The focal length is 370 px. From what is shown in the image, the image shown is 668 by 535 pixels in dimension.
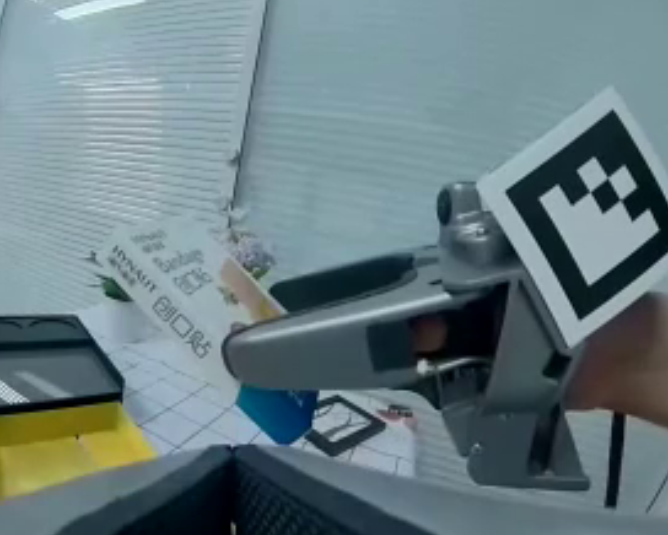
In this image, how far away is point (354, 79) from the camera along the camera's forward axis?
0.711 meters

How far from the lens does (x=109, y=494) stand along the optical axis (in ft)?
0.219

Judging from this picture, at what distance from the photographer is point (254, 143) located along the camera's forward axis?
0.755 m

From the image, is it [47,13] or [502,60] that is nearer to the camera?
[502,60]

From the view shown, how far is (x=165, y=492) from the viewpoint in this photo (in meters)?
0.073

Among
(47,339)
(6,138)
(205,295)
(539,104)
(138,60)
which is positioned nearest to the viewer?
(205,295)

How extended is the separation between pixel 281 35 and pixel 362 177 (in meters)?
0.360

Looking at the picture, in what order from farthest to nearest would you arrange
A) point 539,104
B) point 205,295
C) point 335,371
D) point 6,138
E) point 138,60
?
point 6,138 → point 138,60 → point 539,104 → point 205,295 → point 335,371

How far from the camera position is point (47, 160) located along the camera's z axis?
0.864 m

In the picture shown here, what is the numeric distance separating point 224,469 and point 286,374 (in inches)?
2.05

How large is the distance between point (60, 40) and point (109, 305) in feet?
2.911

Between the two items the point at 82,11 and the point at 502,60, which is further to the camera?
the point at 82,11

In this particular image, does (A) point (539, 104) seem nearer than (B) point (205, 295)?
No

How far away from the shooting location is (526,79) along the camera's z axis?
66.0cm

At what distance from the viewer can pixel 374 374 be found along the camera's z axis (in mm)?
139

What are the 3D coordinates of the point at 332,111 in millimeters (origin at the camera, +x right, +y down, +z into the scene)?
(7, -311, 724)

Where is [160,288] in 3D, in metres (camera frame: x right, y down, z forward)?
(-0.075, 0.009, 0.150)

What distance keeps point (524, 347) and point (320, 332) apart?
7.2 centimetres

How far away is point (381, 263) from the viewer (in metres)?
0.227

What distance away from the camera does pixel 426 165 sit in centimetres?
70.6

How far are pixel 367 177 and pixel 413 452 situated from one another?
0.498 meters

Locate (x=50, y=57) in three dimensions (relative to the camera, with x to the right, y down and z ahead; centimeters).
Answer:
(-83.6, -67.9, 83.4)

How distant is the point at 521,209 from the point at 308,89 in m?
0.704
